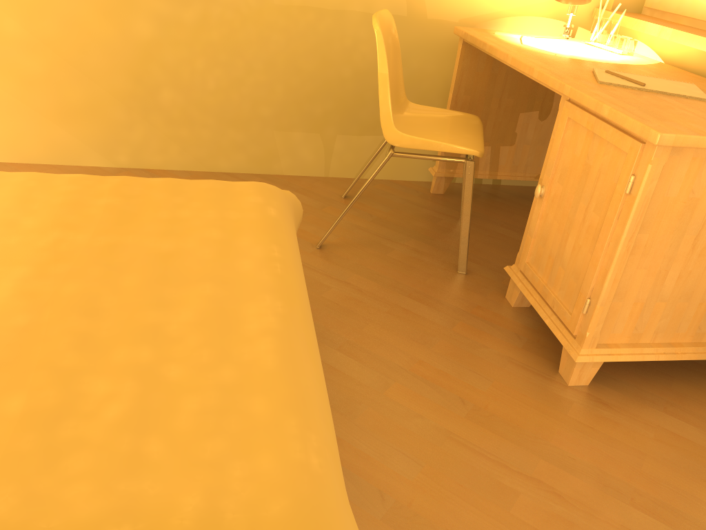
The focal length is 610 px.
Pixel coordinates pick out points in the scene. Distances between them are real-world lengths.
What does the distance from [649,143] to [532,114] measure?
4.49 ft

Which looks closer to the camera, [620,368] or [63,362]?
[63,362]

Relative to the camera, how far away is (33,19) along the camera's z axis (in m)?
2.31

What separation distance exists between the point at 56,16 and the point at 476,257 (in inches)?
72.1

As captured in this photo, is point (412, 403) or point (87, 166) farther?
point (87, 166)

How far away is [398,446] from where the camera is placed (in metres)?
1.41

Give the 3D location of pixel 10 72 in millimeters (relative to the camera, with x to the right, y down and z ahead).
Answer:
(-1337, -753, 2388)

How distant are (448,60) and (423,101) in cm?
20

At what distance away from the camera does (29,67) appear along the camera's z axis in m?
2.39

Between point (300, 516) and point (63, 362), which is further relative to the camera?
point (63, 362)

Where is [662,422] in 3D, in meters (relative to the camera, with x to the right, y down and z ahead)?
(0.80, 0.41, 1.59)

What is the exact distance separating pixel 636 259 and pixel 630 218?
140mm

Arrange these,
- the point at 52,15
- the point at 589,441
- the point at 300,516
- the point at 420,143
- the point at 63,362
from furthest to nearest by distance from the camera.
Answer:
the point at 52,15 > the point at 420,143 > the point at 589,441 > the point at 63,362 > the point at 300,516

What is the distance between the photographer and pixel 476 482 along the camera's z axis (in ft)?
4.40

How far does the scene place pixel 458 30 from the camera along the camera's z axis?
2.44 metres

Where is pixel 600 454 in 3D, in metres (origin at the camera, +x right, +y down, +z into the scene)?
(0.59, 0.45, 1.46)

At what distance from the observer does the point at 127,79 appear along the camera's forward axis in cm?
248

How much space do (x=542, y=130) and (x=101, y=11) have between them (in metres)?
1.88

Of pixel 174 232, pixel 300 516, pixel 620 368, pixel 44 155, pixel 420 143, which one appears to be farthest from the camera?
pixel 44 155

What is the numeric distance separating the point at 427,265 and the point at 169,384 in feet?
4.68

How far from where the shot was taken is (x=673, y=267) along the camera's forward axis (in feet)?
5.11

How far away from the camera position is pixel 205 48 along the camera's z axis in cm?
247

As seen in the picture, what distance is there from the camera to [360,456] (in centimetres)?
137
